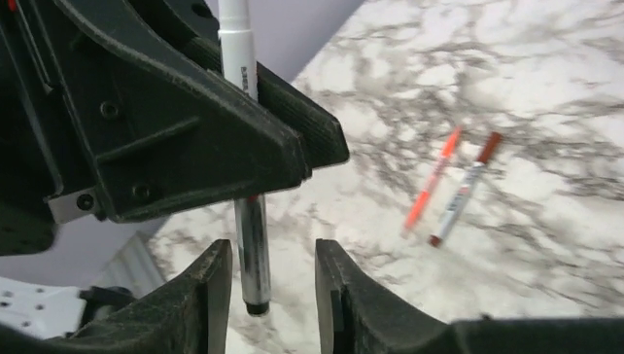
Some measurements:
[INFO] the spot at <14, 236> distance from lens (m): 0.242
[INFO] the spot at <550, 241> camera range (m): 0.366
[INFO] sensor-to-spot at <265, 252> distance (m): 0.146
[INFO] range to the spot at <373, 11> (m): 0.744
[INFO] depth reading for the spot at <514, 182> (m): 0.416
